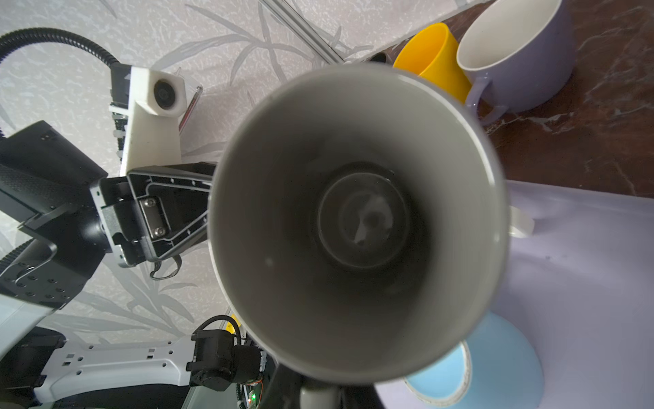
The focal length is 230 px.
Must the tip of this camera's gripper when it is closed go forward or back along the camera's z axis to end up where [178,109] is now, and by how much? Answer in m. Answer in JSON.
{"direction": "forward", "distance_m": 0.105}

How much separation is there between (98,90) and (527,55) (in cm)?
77.6

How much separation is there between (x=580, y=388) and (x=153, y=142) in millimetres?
377

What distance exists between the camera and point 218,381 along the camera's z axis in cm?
41.3

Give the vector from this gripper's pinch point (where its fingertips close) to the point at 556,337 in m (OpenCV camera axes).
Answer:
(0.197, 0.050, 0.094)

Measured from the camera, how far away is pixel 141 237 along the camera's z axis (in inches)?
6.78

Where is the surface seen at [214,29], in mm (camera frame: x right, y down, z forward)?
(-273, -436, 605)

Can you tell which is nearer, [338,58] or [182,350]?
[182,350]

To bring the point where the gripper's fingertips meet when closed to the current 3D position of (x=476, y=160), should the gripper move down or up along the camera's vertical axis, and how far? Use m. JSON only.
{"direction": "up", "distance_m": 0.062}

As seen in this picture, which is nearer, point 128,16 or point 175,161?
point 175,161

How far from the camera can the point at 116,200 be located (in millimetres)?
168

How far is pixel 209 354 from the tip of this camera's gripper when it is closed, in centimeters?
42.3

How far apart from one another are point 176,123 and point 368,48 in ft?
2.07

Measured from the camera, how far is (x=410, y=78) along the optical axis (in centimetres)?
6.1

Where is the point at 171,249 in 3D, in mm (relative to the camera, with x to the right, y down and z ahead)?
(-108, 30, 170)

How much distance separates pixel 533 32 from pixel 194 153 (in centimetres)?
70.5

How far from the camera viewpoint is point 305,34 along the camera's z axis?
68.6cm

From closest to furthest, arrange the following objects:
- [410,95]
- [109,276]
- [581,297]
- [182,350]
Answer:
1. [410,95]
2. [581,297]
3. [182,350]
4. [109,276]

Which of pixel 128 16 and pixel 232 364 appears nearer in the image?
pixel 232 364

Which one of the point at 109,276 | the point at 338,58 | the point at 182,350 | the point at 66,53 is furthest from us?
the point at 338,58

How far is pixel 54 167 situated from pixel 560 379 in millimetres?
434

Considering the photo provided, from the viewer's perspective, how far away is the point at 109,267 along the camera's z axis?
0.61m

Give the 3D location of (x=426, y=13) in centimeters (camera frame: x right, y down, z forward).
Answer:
(23.1, -38.5, 49.0)

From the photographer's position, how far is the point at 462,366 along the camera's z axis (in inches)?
5.80

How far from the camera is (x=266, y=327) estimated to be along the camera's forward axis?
6.8 cm

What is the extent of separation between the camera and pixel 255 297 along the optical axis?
0.248ft

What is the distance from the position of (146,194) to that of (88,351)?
378 mm
